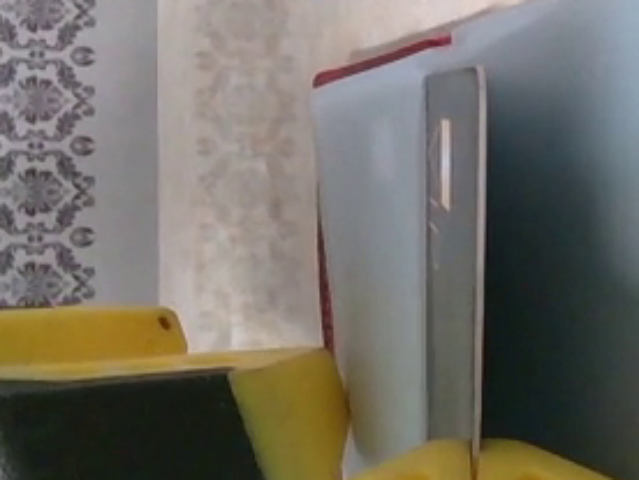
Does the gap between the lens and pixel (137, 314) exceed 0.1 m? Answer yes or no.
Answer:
Yes.
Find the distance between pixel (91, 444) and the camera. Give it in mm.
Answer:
Roughly 135 mm.
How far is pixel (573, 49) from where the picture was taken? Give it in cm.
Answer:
Roughly 9.6 cm.
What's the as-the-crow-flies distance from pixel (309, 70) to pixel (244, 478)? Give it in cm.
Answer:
Roughly 12.1 cm.
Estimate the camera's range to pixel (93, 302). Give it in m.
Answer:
Roughly 0.626 m.
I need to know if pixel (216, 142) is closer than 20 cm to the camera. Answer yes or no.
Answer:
No.
